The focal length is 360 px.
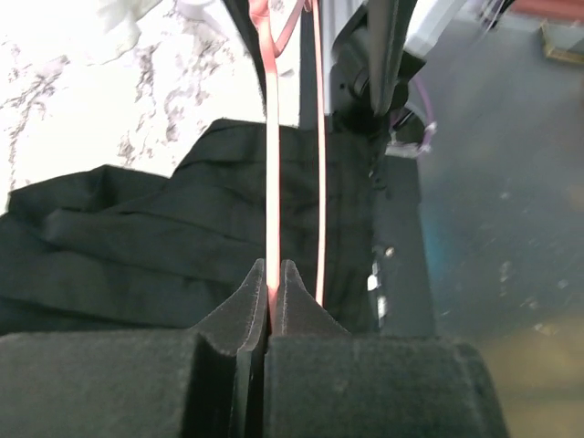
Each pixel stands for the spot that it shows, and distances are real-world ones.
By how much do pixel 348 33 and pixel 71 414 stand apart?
0.403 meters

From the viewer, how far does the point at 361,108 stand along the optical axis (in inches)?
16.43

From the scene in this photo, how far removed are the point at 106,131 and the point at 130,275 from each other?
0.200m

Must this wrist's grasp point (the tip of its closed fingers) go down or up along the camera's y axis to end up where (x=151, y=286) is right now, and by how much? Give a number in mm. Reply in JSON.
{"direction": "down", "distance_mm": 37}

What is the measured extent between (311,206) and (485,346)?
0.791 feet

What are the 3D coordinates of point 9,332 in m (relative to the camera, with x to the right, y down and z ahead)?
(-0.246, 0.094, 0.305)

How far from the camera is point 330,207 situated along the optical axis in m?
0.376

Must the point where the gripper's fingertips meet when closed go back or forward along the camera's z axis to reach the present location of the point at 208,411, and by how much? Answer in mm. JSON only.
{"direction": "back", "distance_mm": 101}

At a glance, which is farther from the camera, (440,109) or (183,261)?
(440,109)

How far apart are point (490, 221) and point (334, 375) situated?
486mm

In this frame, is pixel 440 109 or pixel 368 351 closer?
pixel 368 351

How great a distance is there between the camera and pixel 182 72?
0.475 metres

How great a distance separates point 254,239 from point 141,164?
179 millimetres

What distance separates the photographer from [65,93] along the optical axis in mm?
434

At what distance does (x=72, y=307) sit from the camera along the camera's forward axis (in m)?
0.316

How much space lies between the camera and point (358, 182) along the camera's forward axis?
392mm

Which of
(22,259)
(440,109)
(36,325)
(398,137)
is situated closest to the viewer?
(36,325)

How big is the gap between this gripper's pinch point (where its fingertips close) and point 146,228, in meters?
0.209

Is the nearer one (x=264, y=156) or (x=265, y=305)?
(x=265, y=305)

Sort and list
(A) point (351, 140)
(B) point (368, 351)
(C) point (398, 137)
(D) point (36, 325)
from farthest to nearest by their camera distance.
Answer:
1. (C) point (398, 137)
2. (A) point (351, 140)
3. (D) point (36, 325)
4. (B) point (368, 351)

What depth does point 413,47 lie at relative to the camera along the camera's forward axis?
339mm

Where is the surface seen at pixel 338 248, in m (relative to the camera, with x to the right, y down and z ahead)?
(0.043, 0.025, 0.353)

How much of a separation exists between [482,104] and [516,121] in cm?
5.6

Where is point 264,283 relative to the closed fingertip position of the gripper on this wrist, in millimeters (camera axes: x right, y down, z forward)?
(-3, 0, -38)

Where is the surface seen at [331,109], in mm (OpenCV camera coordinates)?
(49, -151, 474)

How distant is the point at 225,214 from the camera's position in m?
0.333

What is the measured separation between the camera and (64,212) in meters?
0.330
